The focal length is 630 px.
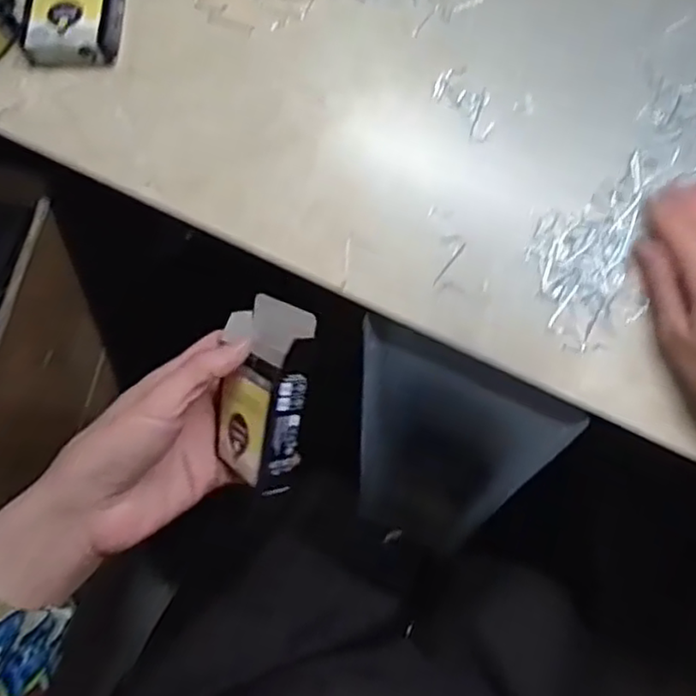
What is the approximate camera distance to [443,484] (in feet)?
1.437

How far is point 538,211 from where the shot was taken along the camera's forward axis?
0.384 m

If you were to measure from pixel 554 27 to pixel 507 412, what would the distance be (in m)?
0.273

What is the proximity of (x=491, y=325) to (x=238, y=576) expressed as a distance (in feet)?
1.010

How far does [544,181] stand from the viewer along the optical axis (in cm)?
38.7

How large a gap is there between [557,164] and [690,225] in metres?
0.094

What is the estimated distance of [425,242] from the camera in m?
0.392

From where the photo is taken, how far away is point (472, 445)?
0.417 metres

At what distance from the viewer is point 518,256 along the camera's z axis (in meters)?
0.382

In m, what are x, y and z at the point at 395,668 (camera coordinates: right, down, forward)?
(0.046, 0.234, 0.544)

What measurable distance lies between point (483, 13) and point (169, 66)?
226mm

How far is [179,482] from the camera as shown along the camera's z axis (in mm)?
395

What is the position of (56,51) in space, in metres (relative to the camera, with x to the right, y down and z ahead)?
(-0.192, -0.202, 0.429)

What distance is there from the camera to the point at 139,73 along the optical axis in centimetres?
43.3

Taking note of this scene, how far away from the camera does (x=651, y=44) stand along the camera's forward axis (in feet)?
1.277

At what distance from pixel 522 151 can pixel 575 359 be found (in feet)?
0.464

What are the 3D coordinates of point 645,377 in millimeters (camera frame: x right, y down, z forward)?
(179, 17, 363)
